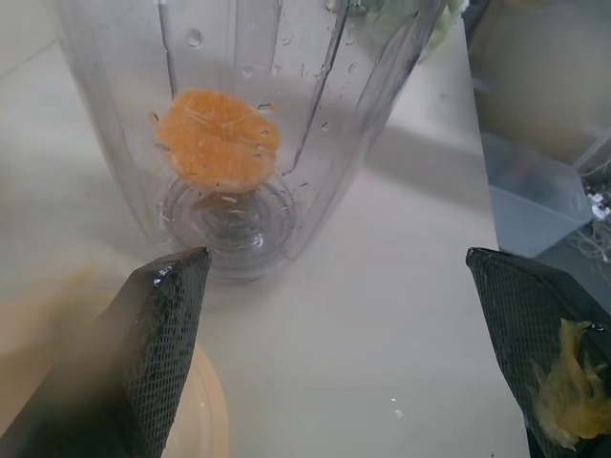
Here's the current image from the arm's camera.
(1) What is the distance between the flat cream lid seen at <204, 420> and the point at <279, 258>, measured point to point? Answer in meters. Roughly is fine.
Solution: 0.09 meters
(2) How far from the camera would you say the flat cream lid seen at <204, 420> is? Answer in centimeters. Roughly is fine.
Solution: 15 centimeters
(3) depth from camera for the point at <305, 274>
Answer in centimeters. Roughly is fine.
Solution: 21 centimeters
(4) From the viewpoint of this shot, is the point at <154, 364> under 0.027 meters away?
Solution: no
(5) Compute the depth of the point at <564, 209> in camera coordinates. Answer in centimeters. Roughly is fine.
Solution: 92 centimeters
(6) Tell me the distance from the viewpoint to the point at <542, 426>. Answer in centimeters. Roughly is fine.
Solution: 7 centimeters
